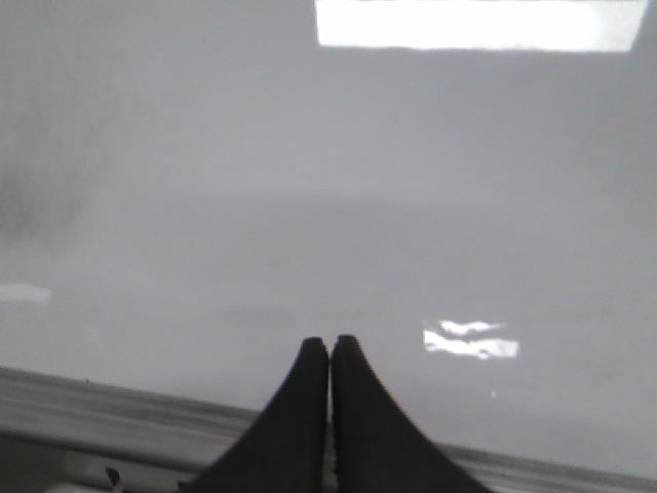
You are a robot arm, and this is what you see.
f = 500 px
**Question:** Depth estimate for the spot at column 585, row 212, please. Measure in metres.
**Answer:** approximately 0.153 m

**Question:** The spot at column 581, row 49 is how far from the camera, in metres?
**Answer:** approximately 0.158 m

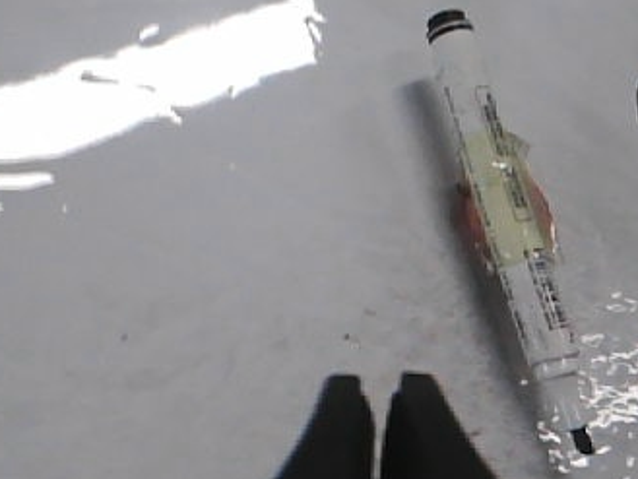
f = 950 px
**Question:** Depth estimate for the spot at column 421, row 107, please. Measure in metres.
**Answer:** approximately 0.310 m

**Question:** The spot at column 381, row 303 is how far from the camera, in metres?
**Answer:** approximately 0.277 m

